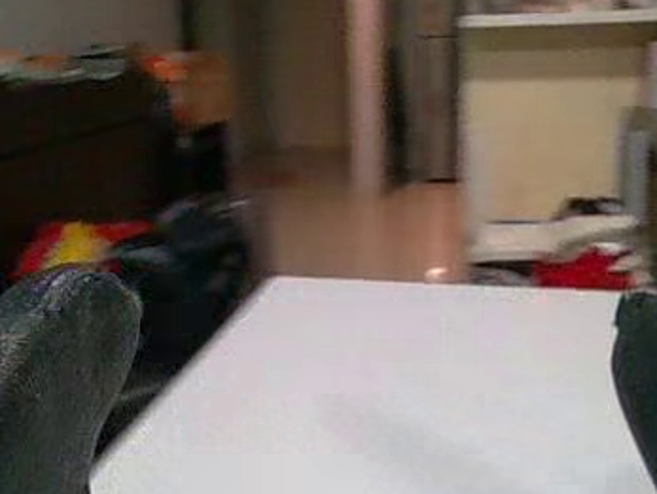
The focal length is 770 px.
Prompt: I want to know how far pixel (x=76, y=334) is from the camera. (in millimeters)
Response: 82 mm

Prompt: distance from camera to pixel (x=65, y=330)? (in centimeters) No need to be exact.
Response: 8 cm

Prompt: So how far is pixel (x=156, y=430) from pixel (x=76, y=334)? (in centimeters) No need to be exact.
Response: 45 cm

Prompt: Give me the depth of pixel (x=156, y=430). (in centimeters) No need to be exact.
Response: 51 cm

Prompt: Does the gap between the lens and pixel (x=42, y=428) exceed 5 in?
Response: no

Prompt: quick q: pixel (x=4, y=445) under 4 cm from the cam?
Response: no

